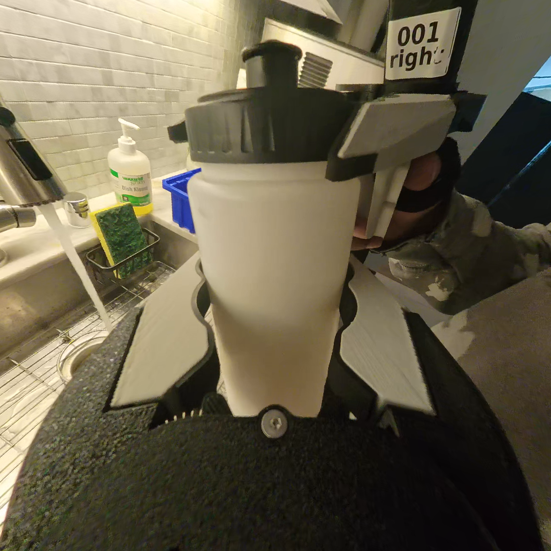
Question: distance from camera to the spot at (270, 127)?
Answer: 63 millimeters

Question: Judging by depth only, is the steel faucet at (27, 167) nearer to the viewer than the black push-pull cap at (253, 134)? Return a boolean.
Answer: false

Question: Nearer to camera: the spot at (223, 313), or the white plastic bottle at (274, 238)?
Answer: the white plastic bottle at (274, 238)

Question: How far does the spot at (461, 304) lie from the point of view of this shot?
Answer: 260 millimeters

